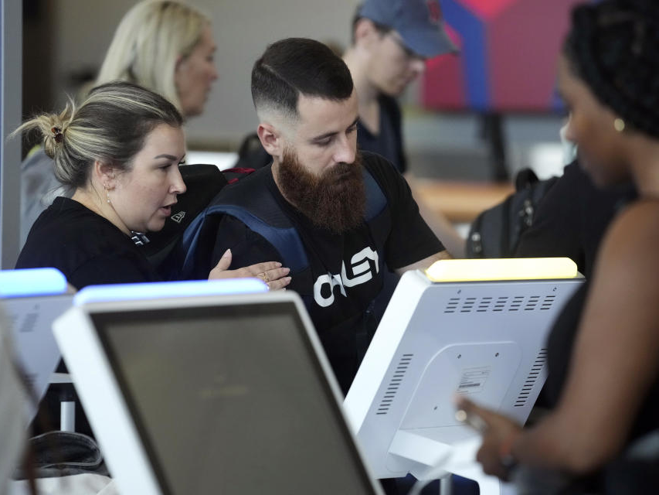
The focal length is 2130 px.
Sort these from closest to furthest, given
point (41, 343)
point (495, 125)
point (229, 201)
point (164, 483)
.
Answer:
1. point (164, 483)
2. point (41, 343)
3. point (229, 201)
4. point (495, 125)

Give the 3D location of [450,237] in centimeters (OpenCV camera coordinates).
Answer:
(46, -4, 799)

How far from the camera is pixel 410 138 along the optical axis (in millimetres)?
21473

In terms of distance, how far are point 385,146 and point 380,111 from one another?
158 mm

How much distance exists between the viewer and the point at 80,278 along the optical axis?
4.53 m

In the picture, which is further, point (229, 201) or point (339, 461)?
point (229, 201)

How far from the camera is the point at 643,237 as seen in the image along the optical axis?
245 centimetres

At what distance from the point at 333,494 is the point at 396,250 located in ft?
7.88

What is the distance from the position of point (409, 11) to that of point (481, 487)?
434cm

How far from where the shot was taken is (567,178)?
5.28m

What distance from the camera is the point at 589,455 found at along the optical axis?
2.47 m

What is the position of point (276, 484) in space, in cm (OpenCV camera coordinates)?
(-7, 31, 278)

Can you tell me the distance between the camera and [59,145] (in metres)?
5.15

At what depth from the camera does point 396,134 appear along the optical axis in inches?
322

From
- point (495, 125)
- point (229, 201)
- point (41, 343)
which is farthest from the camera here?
point (495, 125)

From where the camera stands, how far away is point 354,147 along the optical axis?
5000mm

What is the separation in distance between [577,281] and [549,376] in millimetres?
787

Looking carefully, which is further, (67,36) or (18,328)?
(67,36)

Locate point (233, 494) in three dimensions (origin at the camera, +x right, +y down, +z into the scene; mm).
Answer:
(-123, 316, 2720)

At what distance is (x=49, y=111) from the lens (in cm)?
556

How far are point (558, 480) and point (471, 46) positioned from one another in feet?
59.7

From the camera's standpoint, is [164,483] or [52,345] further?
[52,345]

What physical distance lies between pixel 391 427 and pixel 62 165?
176 centimetres
